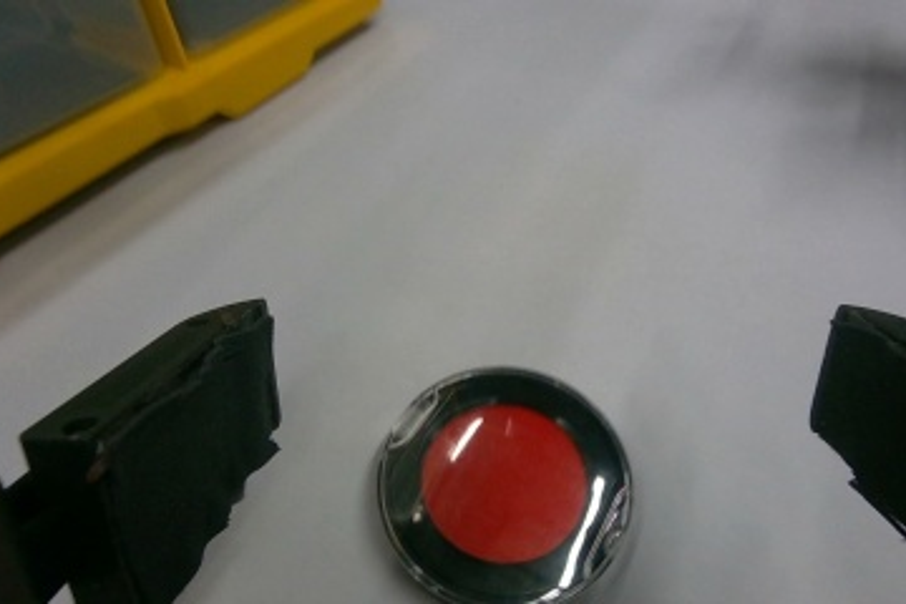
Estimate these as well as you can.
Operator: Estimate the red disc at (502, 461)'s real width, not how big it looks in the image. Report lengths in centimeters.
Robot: 3.9 centimeters.
